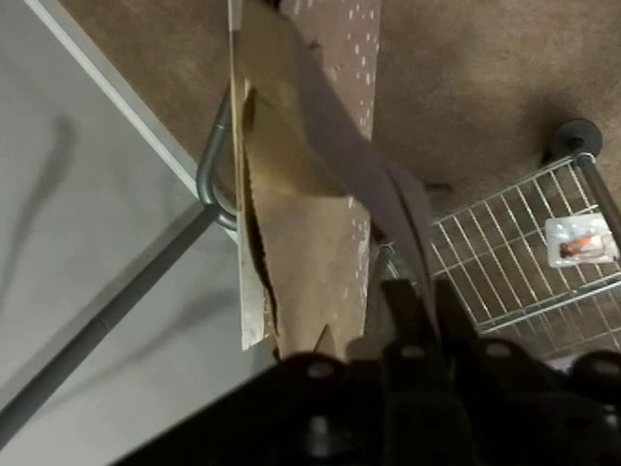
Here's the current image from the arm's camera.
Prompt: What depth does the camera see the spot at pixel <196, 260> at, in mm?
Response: 1335

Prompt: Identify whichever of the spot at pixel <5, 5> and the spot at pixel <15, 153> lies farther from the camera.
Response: spot at pixel <5, 5>

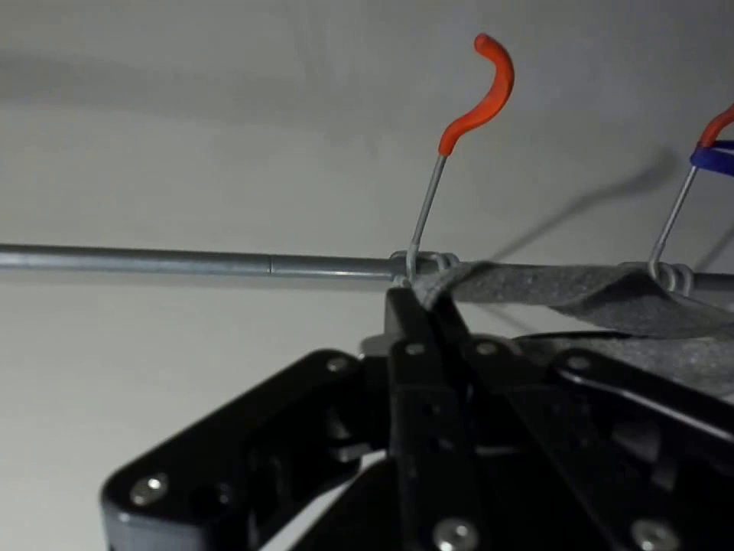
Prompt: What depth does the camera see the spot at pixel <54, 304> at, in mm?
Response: 734

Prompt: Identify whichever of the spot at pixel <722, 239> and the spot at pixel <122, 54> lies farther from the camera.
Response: spot at pixel <722, 239>

